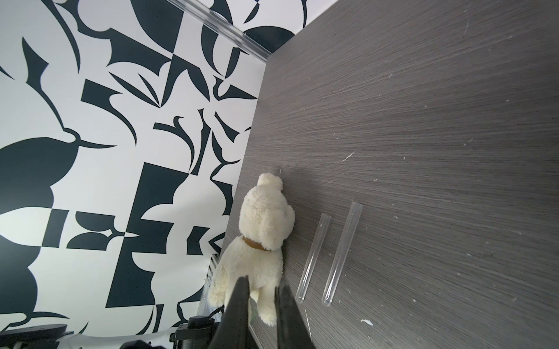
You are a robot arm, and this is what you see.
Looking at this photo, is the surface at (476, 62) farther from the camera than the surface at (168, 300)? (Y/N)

N

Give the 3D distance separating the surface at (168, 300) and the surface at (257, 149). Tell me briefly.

That's roughly 0.570 metres.

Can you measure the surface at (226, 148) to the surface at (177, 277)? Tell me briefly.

I'd say 0.453 metres.

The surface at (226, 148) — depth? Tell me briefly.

About 0.719 metres from the camera.

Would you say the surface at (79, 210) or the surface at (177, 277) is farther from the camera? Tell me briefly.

The farther one is the surface at (177, 277).

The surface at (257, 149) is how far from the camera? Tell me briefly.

Maybe 0.632 metres.

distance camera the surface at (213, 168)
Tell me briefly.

0.703 metres or so.

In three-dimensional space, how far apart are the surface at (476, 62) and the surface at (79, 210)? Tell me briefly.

Roughly 0.824 metres.

